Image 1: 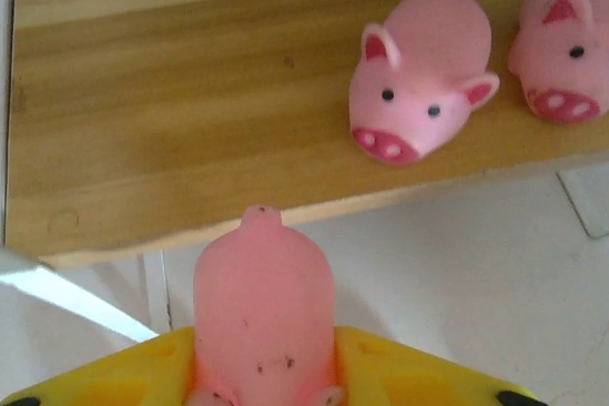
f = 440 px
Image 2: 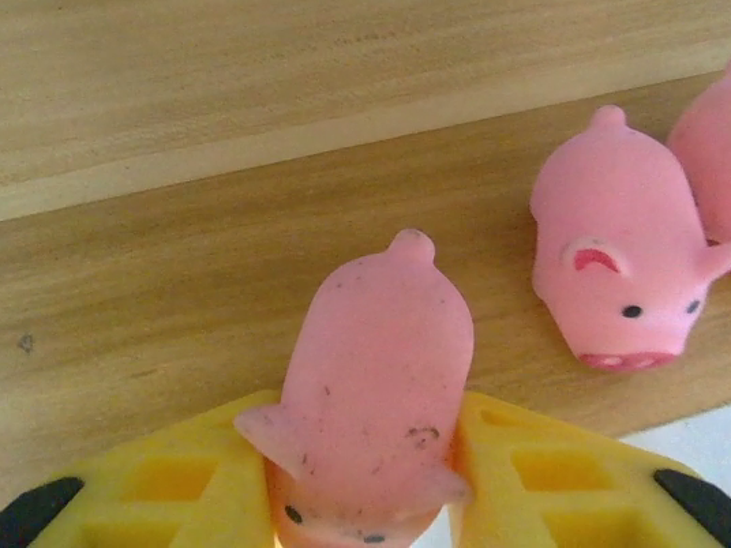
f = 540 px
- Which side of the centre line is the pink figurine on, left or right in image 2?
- right
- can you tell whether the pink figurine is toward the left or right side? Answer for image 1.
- right
